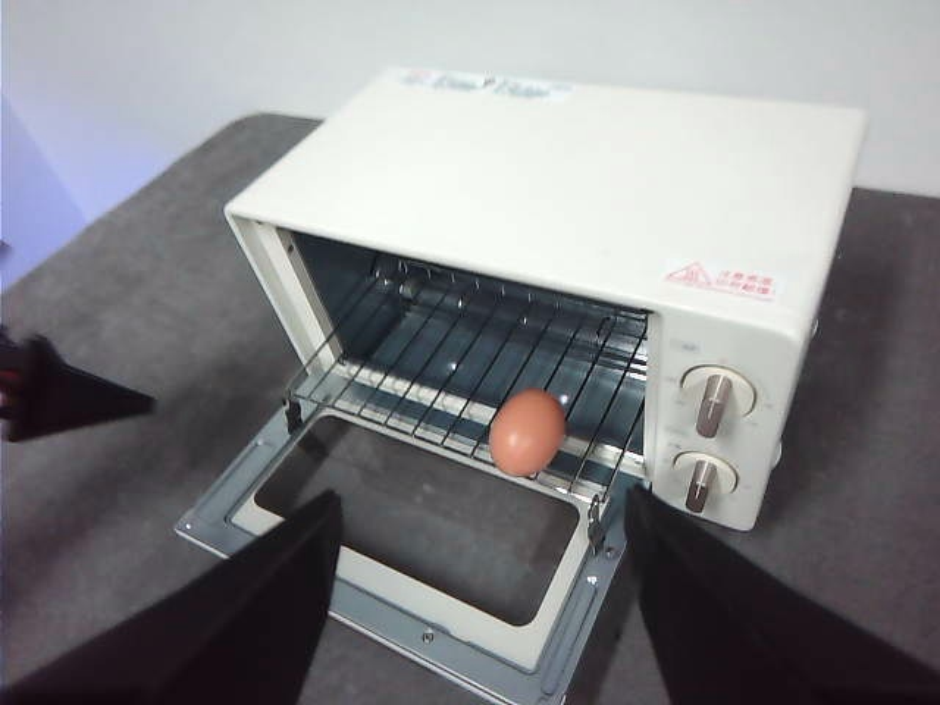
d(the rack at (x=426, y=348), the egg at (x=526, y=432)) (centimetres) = 20.3
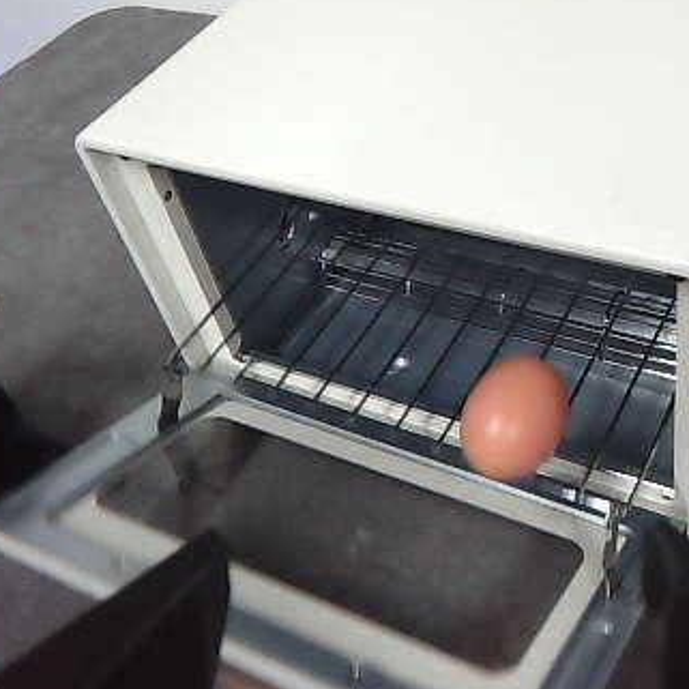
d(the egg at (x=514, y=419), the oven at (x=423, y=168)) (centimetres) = 11.6
